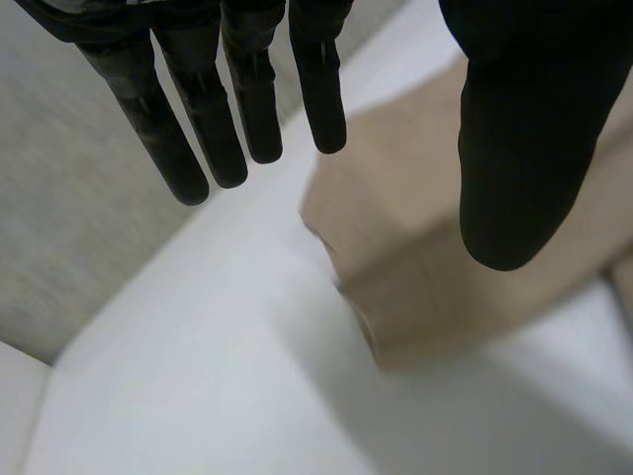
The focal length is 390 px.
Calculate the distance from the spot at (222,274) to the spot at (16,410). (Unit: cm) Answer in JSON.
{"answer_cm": 32.1}
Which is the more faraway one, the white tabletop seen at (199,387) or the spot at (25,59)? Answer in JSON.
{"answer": "spot at (25,59)"}
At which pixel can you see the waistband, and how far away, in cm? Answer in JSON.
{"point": null, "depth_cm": null}
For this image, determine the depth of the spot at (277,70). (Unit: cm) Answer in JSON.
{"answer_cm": 66.0}
